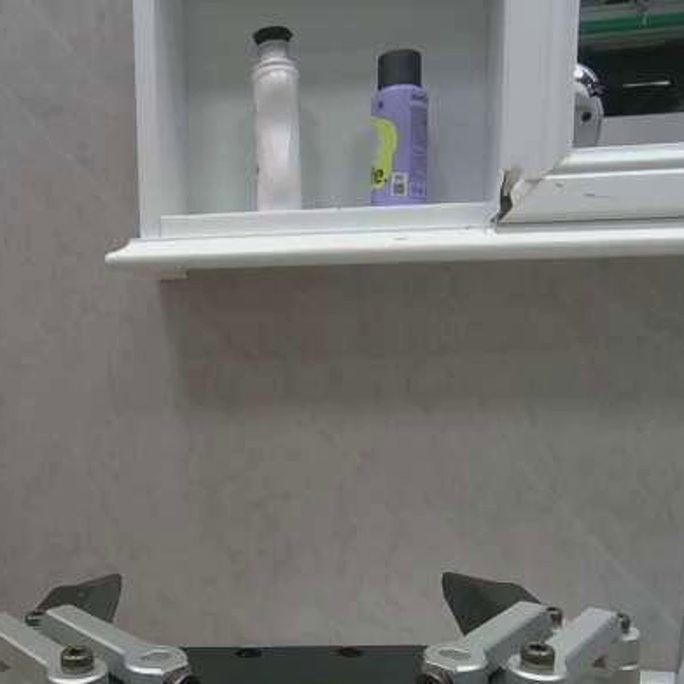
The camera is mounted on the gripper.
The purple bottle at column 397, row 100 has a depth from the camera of 51cm.
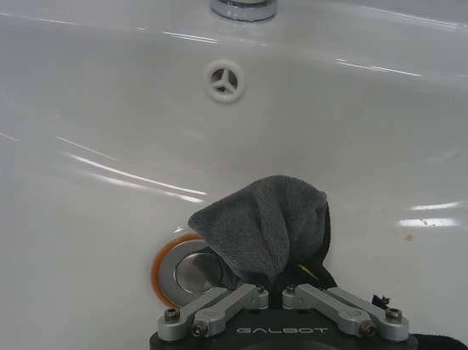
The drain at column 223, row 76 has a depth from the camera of 21cm.
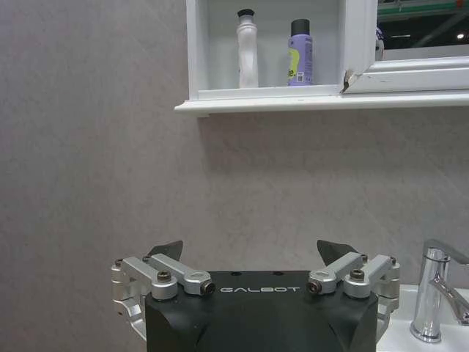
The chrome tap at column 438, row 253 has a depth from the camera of 49cm.
